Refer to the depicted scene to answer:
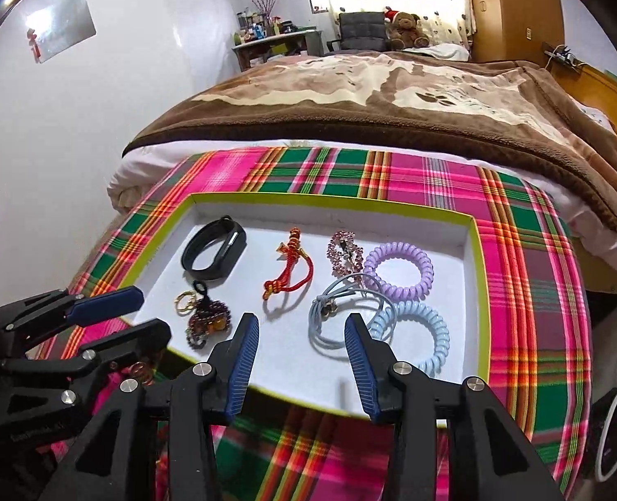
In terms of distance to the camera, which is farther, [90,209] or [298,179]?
[90,209]

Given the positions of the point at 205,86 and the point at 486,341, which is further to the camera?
the point at 205,86

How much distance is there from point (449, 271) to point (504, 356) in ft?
0.264

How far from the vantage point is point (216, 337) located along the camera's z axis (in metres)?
0.171

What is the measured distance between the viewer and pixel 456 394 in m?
0.065

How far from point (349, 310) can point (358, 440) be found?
0.291 ft

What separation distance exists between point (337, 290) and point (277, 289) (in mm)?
42

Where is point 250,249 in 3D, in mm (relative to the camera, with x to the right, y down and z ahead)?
(-52, -1, 224)

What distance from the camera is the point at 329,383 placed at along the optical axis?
0.463 ft

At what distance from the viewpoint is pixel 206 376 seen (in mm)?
71

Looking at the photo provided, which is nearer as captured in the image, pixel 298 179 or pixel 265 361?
pixel 265 361

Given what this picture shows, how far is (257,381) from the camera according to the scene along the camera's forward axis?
0.484 ft

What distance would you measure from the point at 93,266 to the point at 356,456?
36.8 centimetres

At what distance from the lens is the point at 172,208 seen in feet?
0.996

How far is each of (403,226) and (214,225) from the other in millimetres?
170

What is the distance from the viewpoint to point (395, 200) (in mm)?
239

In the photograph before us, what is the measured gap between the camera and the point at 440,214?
17.9 centimetres

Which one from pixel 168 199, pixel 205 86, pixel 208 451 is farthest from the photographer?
pixel 205 86

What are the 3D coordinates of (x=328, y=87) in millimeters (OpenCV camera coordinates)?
(71, -536, 710)

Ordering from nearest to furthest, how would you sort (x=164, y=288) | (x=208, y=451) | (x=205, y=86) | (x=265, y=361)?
(x=208, y=451), (x=265, y=361), (x=164, y=288), (x=205, y=86)

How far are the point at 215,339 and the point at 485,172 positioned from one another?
13.24 inches

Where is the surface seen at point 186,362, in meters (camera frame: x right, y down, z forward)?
(-0.091, 0.085, 0.162)

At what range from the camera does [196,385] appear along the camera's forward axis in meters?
0.065
